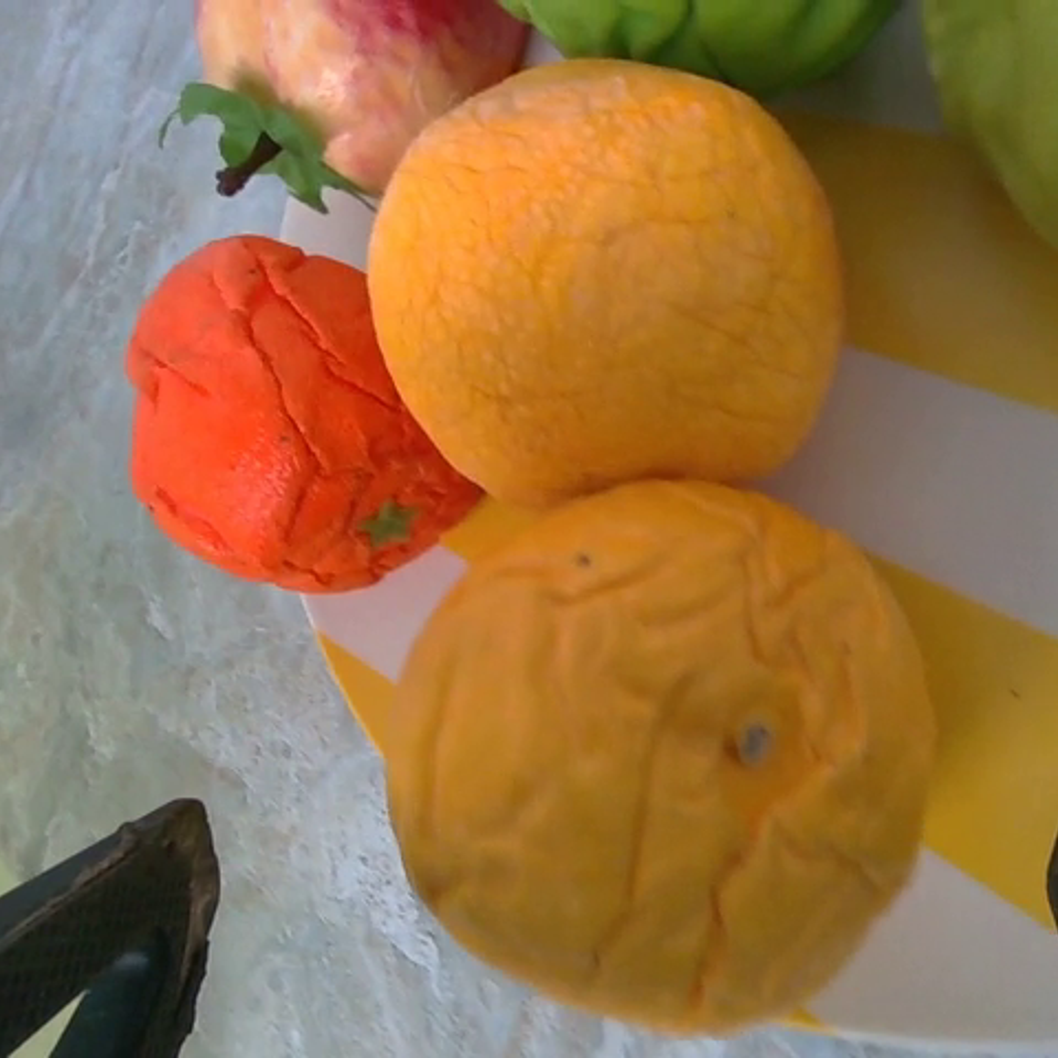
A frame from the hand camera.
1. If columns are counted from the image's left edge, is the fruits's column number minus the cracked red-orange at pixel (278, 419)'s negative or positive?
Positive
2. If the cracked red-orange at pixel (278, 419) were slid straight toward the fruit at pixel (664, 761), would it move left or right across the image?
Right
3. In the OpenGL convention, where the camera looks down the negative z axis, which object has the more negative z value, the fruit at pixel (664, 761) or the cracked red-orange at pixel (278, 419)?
The cracked red-orange
